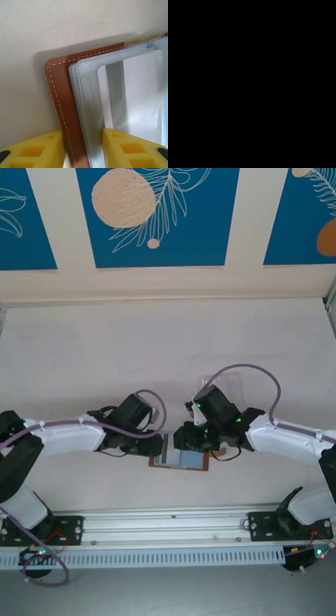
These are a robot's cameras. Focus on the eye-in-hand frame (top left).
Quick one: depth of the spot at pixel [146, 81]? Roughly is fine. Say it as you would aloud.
one hundred one millimetres
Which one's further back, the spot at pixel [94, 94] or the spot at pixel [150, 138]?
the spot at pixel [150, 138]
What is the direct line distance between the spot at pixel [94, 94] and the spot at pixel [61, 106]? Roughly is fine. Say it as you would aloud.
twenty-one millimetres
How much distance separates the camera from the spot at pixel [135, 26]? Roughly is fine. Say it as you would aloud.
one hundred one millimetres
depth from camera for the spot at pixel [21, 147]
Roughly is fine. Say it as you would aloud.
sixty-six millimetres
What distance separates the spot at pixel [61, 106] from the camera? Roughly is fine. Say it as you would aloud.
seventy-eight millimetres
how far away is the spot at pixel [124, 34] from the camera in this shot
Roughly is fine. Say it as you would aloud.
ninety-eight millimetres
